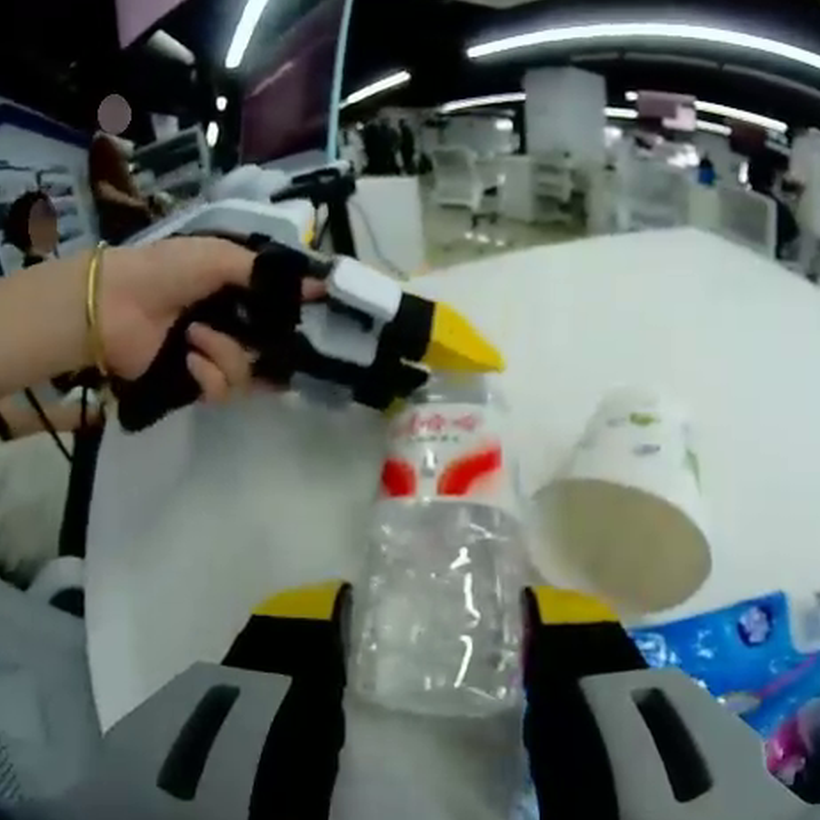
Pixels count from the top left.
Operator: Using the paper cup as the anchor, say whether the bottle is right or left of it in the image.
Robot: Left
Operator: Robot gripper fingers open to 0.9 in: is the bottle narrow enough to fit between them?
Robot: No
